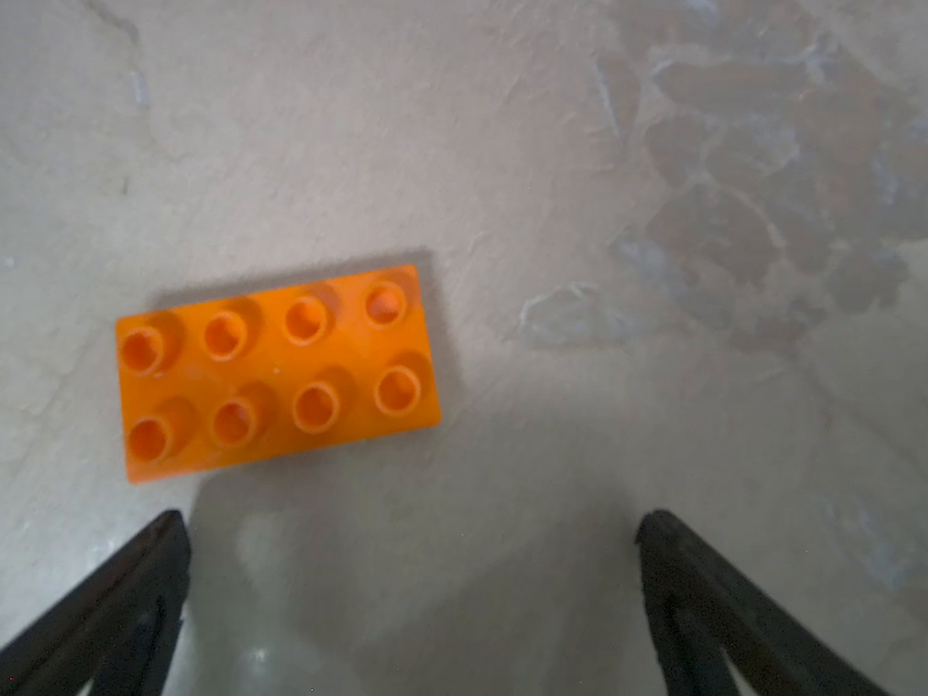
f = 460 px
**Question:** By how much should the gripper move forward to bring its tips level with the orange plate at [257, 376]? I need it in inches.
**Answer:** 0.5 inches

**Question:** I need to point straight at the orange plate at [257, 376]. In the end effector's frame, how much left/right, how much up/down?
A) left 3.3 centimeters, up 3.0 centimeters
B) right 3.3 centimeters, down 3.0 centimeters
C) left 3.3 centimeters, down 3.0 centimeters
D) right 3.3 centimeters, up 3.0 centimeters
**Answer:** A)

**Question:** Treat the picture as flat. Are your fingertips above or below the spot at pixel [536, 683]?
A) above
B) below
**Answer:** A)

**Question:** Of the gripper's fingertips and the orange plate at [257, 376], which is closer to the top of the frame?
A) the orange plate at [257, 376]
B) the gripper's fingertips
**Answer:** A)

